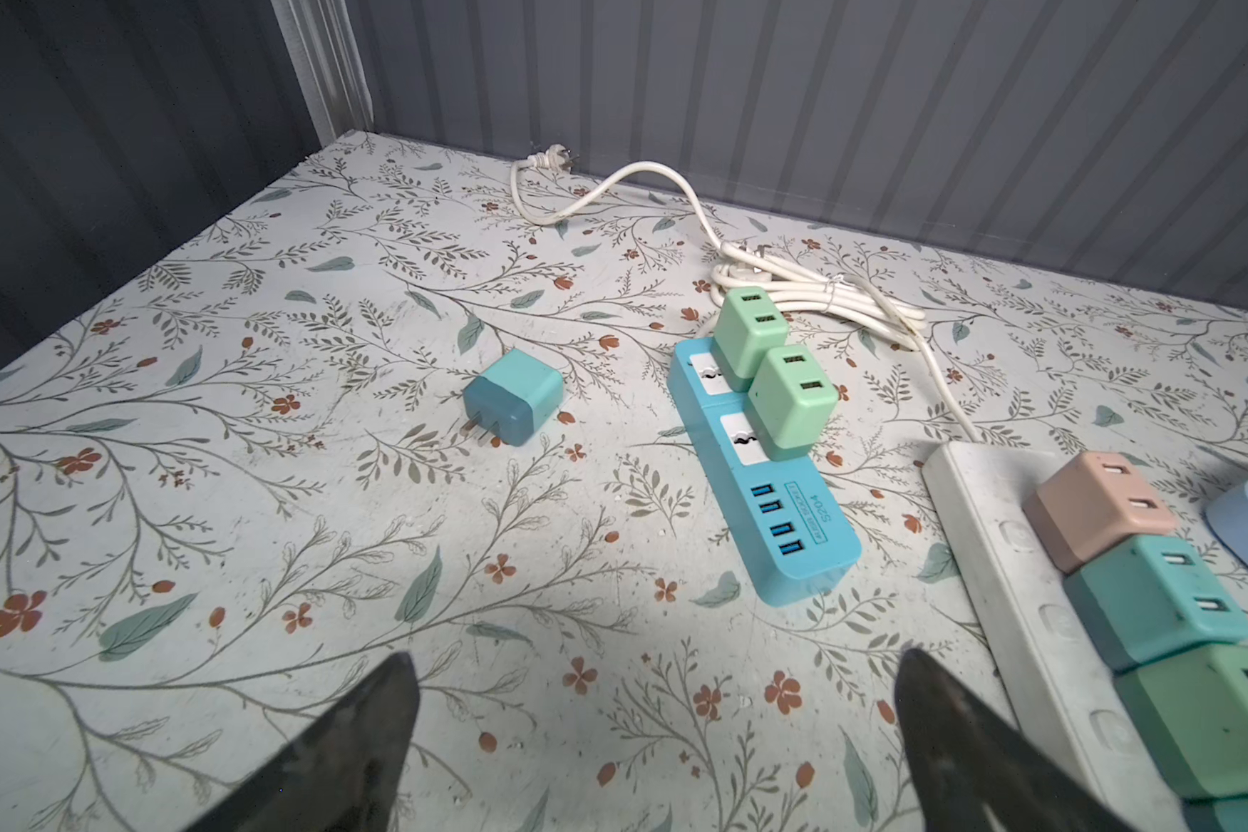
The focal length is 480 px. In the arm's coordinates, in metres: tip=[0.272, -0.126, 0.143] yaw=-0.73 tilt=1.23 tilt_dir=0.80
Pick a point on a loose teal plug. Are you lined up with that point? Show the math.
Loose teal plug: pixel (514, 398)
Spot straight below the gripper: (606, 788)
Error right in the image: about -0.064 m
Error up in the image: about 0.165 m
Image right, in the arm's axes = (cos(yaw), sin(yaw)) = (cos(-0.73), sin(-0.73)) = (0.745, -0.667)
Image up, in the arm's axes = (-sin(yaw), cos(yaw)) = (0.667, 0.745)
Move = error right * image right + error up * image up = -0.064 * (0.745, -0.667) + 0.165 * (0.667, 0.745) = (0.062, 0.166) m
Target = tip + move = (0.272, -0.126) + (0.062, 0.166) = (0.334, 0.040) m
Distance to move = sqrt(0.062^2 + 0.166^2) = 0.177 m
Lined up (within 0.02 m)? 0.177 >= 0.02, so no
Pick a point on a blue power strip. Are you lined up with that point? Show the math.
Blue power strip: pixel (785, 524)
Spot straight below the gripper: (606, 788)
Error right in the image: about 0.082 m
Error up in the image: about 0.097 m
Image right, in the arm's axes = (cos(yaw), sin(yaw)) = (cos(-0.73), sin(-0.73)) = (0.745, -0.667)
Image up, in the arm's axes = (-sin(yaw), cos(yaw)) = (0.667, 0.745)
Move = error right * image right + error up * image up = 0.082 * (0.745, -0.667) + 0.097 * (0.667, 0.745) = (0.126, 0.018) m
Target = tip + move = (0.272, -0.126) + (0.126, 0.018) = (0.398, -0.108) m
Distance to move = sqrt(0.126^2 + 0.018^2) = 0.127 m
Lined up (within 0.02 m)? 0.127 >= 0.02, so no
